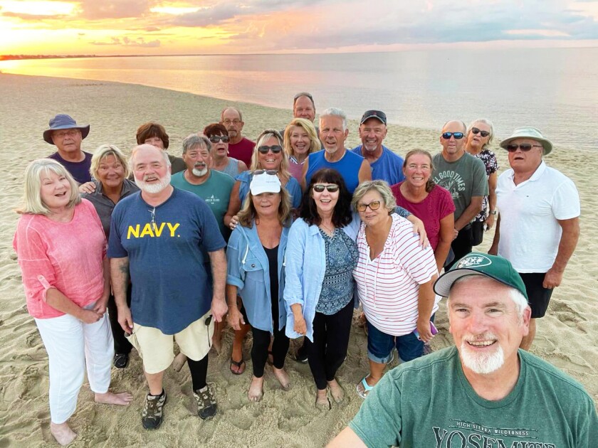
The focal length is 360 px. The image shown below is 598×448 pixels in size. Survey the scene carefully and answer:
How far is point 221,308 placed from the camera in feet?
10.6

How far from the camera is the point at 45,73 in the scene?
64.9 m

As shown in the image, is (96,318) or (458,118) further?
(458,118)

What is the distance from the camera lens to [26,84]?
1583 inches

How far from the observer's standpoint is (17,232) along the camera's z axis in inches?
106

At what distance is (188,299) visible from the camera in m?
3.06

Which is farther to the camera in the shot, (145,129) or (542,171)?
(145,129)

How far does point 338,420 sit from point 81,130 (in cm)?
453

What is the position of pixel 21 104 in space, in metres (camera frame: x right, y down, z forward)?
(-19.22, -8.27, 24.73)

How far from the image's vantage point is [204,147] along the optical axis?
382 cm

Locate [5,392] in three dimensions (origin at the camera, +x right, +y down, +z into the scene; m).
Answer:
(-3.06, 1.75, 3.72)

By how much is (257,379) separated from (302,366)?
60 centimetres

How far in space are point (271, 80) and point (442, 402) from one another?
66.3 m

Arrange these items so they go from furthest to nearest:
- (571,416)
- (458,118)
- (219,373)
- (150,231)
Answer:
(458,118), (219,373), (150,231), (571,416)

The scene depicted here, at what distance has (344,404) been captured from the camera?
3.65 meters

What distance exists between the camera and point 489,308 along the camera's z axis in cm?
183

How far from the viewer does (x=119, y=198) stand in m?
3.57

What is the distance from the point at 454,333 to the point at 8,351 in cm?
498

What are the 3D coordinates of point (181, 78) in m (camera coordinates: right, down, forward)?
(-20.64, -25.50, 62.50)

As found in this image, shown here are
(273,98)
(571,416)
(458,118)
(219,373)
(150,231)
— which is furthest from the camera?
(273,98)

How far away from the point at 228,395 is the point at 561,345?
4030 mm

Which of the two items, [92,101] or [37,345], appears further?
[92,101]

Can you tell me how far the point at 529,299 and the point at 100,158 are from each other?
451 cm
